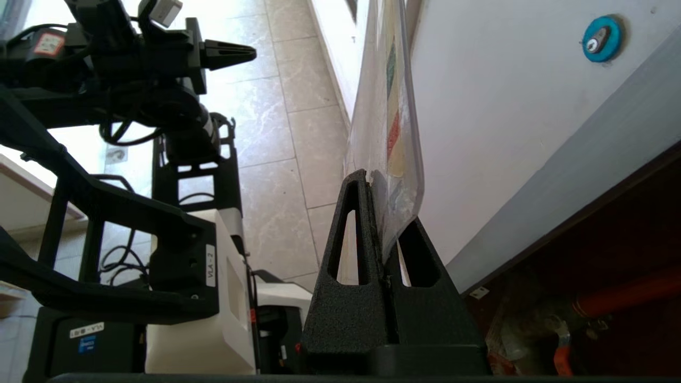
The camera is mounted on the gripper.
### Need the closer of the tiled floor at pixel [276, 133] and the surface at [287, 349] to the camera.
The surface at [287, 349], it seems.

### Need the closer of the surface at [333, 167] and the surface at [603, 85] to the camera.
The surface at [603, 85], it seems.

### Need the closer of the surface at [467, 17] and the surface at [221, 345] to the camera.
The surface at [221, 345], it seems.

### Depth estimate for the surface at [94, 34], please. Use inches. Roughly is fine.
It's 16 inches away.

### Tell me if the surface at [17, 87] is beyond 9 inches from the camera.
yes

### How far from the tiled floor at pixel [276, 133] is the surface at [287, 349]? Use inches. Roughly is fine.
Somewhere around 45 inches.

